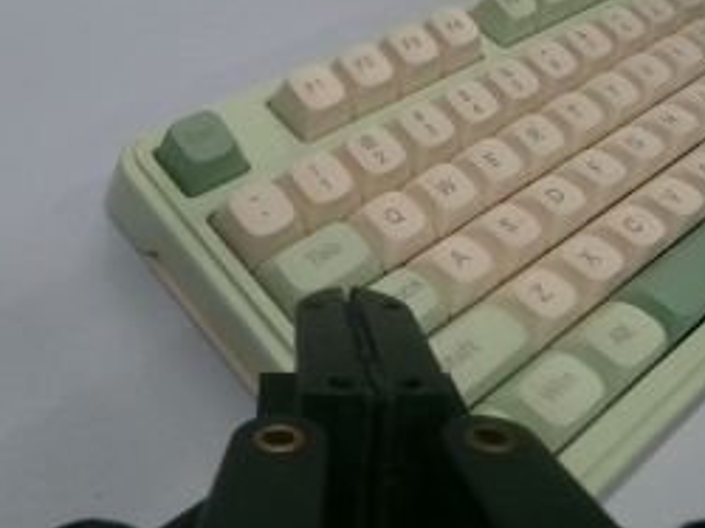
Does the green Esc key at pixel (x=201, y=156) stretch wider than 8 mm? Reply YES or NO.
YES

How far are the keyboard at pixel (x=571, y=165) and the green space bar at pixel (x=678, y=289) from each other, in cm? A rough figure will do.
Approx. 4 cm

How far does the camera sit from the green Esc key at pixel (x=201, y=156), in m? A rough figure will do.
Approx. 0.16 m

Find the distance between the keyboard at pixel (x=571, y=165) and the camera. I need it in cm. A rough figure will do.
Approx. 17 cm

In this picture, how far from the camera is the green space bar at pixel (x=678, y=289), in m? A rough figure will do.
Approx. 0.15 m

